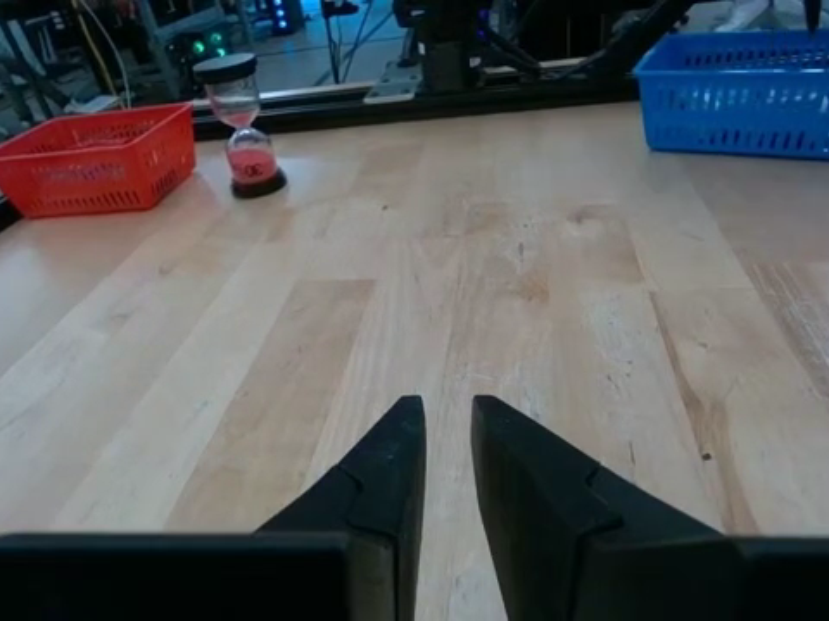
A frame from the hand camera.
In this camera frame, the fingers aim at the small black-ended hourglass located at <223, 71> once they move up.
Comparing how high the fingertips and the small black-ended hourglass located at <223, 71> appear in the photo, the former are lower.
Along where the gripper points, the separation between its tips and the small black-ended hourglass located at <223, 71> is 33 cm.
